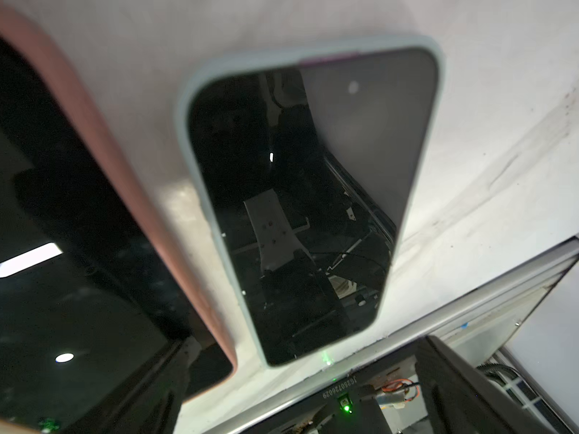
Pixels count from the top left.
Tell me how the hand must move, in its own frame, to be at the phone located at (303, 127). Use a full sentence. The hand-frame displacement from the fingertips to the phone located at (303, 127) is 0 millimeters right, 77 millimeters up and 15 millimeters forward.
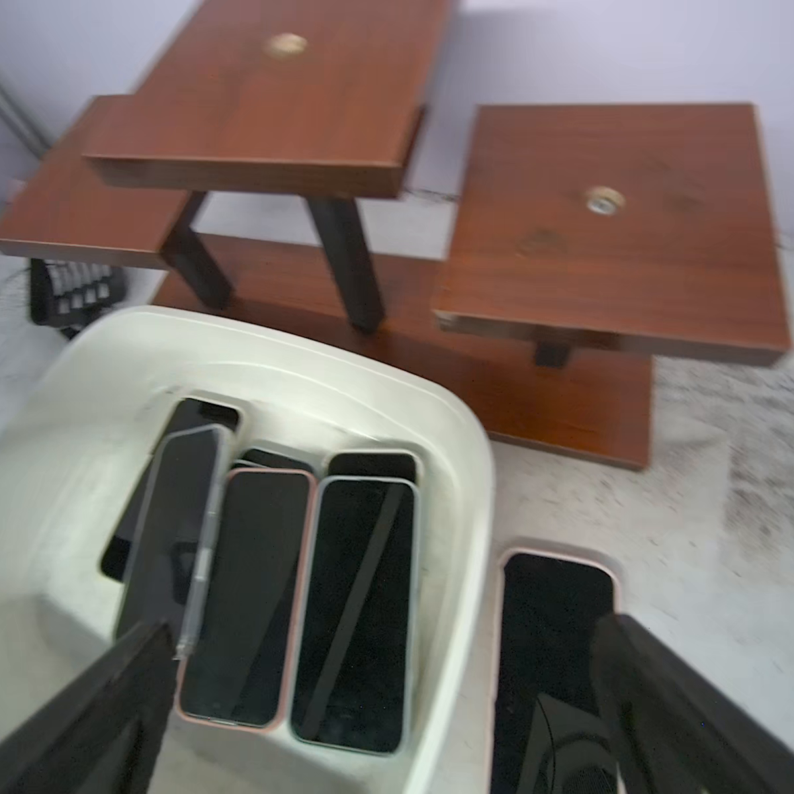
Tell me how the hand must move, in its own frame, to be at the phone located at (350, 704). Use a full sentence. The hand-frame displacement from the fingertips to the phone located at (350, 704) is 20 millimeters left, 192 millimeters down and 101 millimeters forward.
